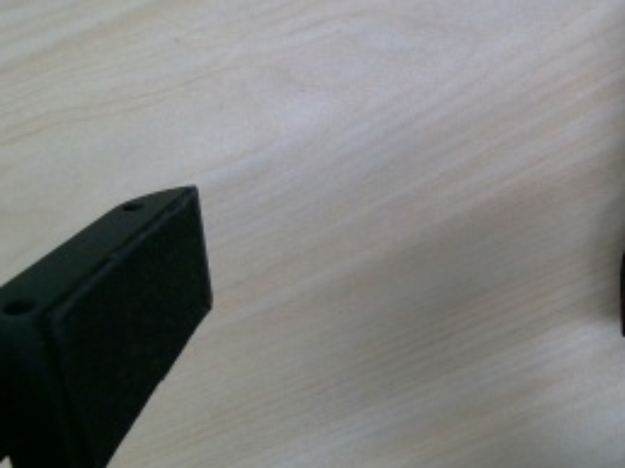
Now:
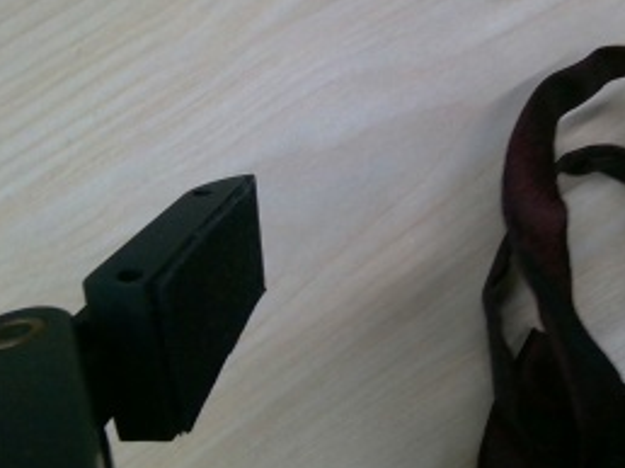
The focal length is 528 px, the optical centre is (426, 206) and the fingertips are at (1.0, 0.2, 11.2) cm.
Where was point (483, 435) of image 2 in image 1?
out of view
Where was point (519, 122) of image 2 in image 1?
out of view
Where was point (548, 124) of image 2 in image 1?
out of view
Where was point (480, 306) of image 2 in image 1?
out of view
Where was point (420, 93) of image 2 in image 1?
out of view
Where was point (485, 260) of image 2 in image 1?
out of view
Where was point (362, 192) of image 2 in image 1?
[540, 9]
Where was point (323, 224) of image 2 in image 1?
[501, 31]
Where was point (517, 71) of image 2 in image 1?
out of view
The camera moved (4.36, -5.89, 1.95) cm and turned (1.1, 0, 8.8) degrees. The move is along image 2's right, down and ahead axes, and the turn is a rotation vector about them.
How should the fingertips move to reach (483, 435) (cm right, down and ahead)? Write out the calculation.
Match in image 1: out of view, so can't triangulate
Depth by eye ≈ 13.4 cm
Right of the camera = (x - centre x) · depth / focal length = (483 - 426) · 13.4 / 528 = 1.4 cm
Down from the camera = (y - centre y) · depth / focal length = (435 - 206) · 13.4 / 528 = 5.8 cm
From the fingertips = (right, down, depth) - fingertips = (1.4, 5.8, 13.4) - (1.0, 0.2, 11.2) = (0.4, 5.6, 2.2) cm
Would closing now pinch that exact spot? no
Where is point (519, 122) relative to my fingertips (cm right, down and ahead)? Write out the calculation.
Match in image 1: out of view, so can't triangulate
Depth by eye ≈ 12.8 cm
Right of the camera = (x - centre x) · depth / focal length = (519 - 426) · 12.8 / 528 = 2.3 cm
Down from the camera = (y - centre y) · depth / focal length = (122 - 206) · 12.8 / 528 = -2.0 cm
From the fingertips = (right, down, depth) - fingertips = (2.3, -2.0, 12.8) - (1.0, 0.2, 11.2) = (1.3, -2.2, 1.6) cm
Would closing now pinch that exact spot? no
